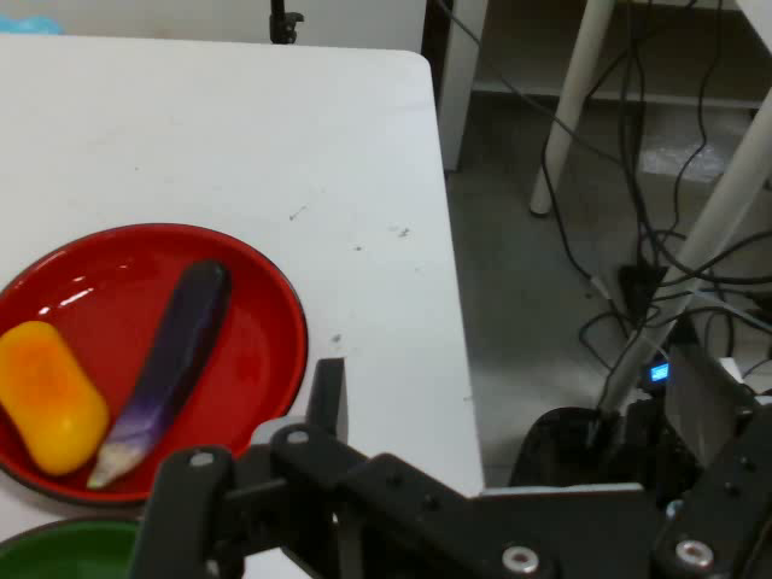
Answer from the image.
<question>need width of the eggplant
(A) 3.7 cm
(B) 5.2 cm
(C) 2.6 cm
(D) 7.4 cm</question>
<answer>(A) 3.7 cm</answer>
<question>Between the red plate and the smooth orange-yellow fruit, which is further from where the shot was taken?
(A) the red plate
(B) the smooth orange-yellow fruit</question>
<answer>(A) the red plate</answer>
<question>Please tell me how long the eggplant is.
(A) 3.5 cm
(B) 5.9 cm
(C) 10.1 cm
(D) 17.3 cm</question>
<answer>(D) 17.3 cm</answer>
